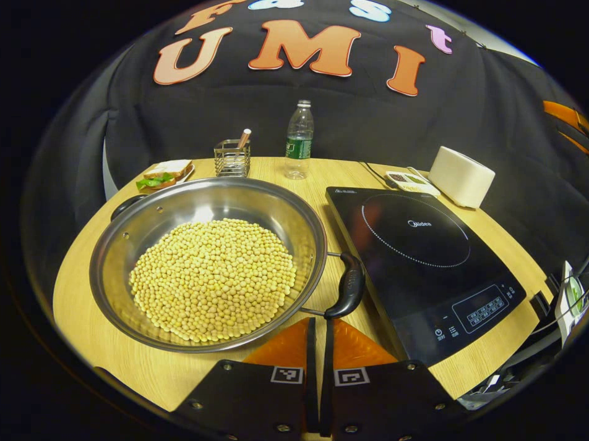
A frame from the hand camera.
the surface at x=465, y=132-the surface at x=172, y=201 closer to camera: the surface at x=172, y=201
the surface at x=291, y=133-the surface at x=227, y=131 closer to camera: the surface at x=291, y=133
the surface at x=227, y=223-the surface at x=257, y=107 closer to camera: the surface at x=227, y=223
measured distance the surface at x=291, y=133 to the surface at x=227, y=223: 0.291m
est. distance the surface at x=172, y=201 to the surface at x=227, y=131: 0.502m
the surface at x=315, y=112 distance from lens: 0.601m
